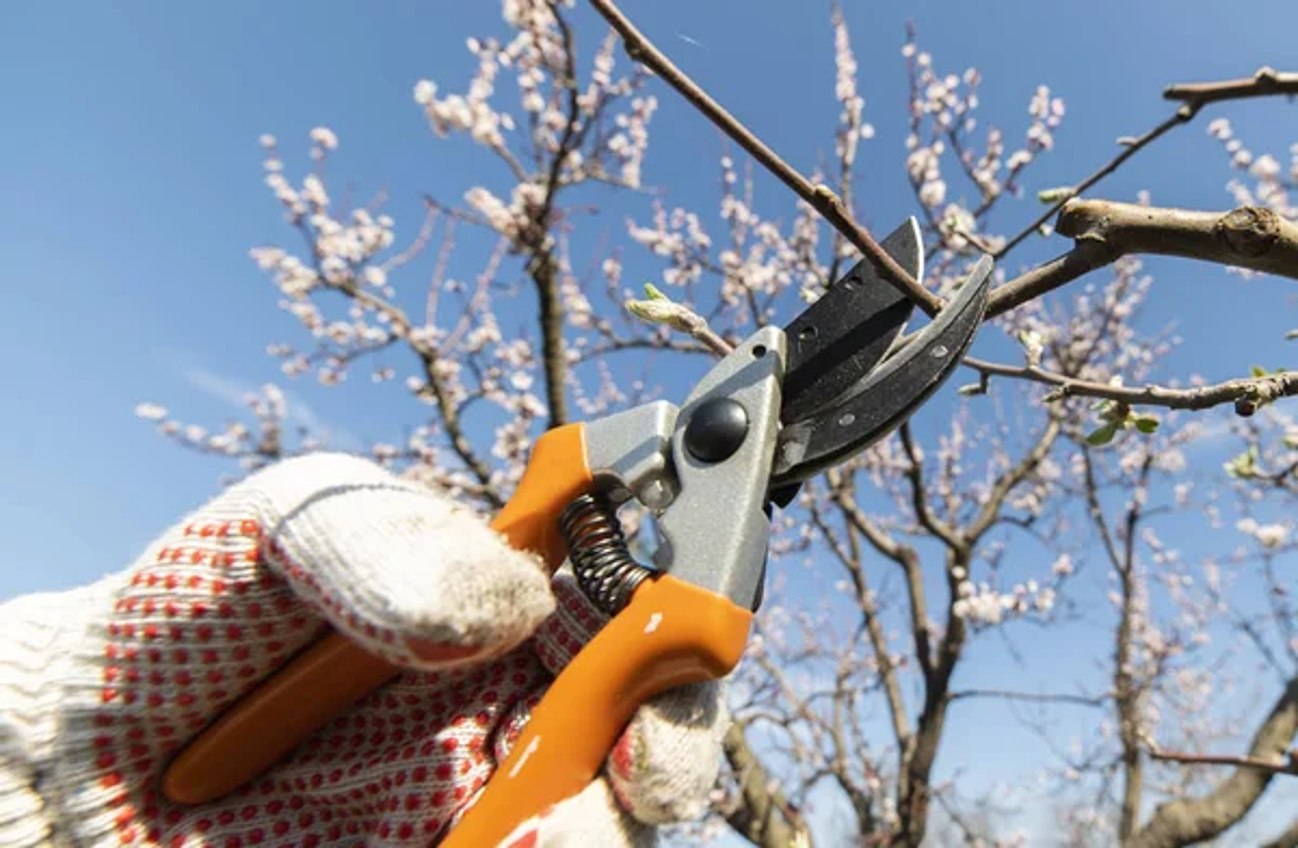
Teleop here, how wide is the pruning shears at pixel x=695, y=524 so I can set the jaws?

~6.1 centimeters.

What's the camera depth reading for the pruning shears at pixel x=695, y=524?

~21.1 centimeters.

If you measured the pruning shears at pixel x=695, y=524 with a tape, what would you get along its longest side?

~20.4 centimeters.

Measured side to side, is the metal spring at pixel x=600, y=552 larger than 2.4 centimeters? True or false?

False.

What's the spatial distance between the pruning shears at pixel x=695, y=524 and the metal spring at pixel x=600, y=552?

~2.0 centimeters.

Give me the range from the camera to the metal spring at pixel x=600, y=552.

~21.0 centimeters.

